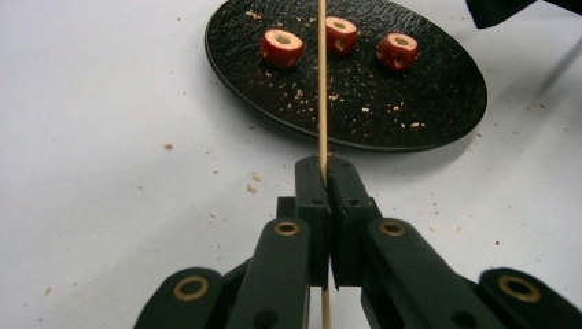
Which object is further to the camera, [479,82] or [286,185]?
[479,82]

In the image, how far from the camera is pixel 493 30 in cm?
33.7

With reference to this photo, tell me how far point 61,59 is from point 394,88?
0.769ft

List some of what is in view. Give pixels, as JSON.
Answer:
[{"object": "thin wooden skewer", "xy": [323, 82]}]

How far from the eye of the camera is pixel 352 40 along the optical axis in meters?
0.228

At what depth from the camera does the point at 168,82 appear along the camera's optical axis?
0.201 metres

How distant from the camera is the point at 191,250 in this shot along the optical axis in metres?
0.135

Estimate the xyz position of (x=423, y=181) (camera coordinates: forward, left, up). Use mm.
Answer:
(180, -80, -10)

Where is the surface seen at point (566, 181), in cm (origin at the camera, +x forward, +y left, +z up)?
(19.9, -18.5, -1.1)

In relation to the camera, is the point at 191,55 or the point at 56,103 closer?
the point at 56,103

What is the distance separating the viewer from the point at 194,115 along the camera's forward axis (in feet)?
0.612

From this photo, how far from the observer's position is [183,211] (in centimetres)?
14.6

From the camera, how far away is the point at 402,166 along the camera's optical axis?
185 millimetres

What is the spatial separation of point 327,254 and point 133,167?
0.123 meters

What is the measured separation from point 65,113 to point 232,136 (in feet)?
0.322

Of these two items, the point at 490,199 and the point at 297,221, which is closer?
the point at 297,221

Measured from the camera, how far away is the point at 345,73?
0.224 m

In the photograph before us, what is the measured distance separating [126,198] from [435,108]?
19.7cm
